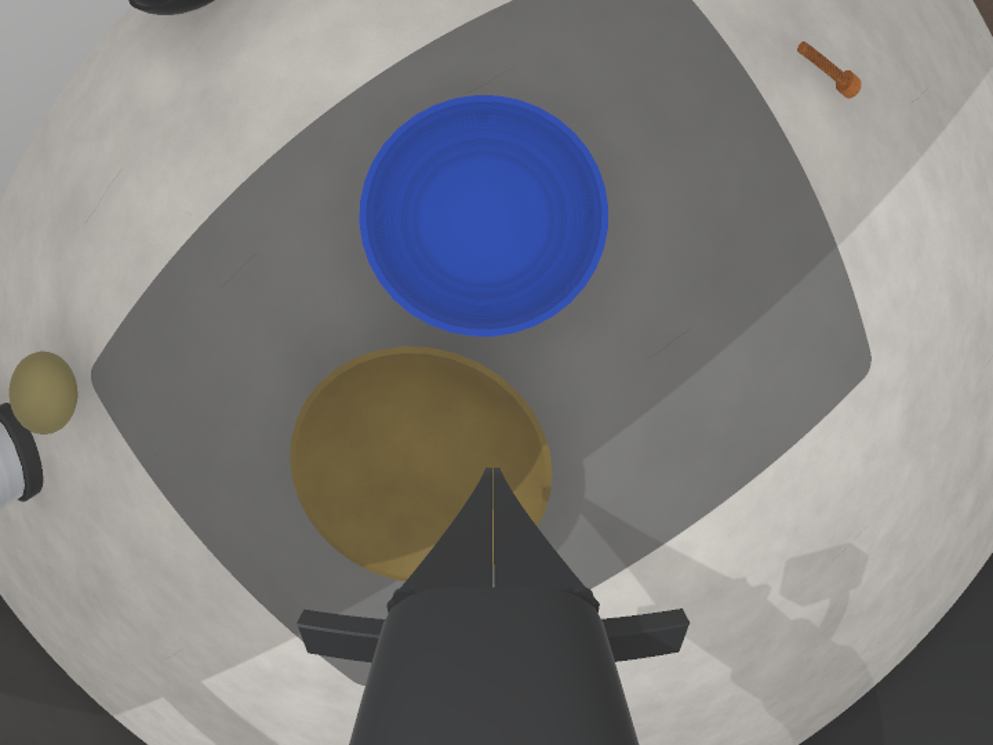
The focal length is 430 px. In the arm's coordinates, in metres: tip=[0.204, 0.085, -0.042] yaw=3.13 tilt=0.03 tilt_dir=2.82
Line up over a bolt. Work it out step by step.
Bolt: at (841, 80)
Going straight down, the gripper lands at: (489, 431)
Offset right in the image ~ 0.227 m
Offset up in the image ~ 0.224 m
Image right, in the arm's axes = (cos(yaw), sin(yaw)) = (cos(3.13), sin(3.13)) = (-1.000, 0.012)
Image up, in the arm's axes = (-sin(yaw), cos(yaw)) = (-0.012, -1.000)
Move = offset right * image right + offset up * image up = 0.227 * (-1.000, 0.012) + 0.224 * (-0.012, -1.000) = (-0.230, -0.221) m
Target = tip + move = (0.204, 0.085) + (-0.230, -0.221) = (-0.026, -0.136) m
Distance to move = sqrt((-0.230)**2 + (-0.221)**2) = 0.319 m
Already lined up (within 0.02 m)? 0.319 >= 0.02, so no
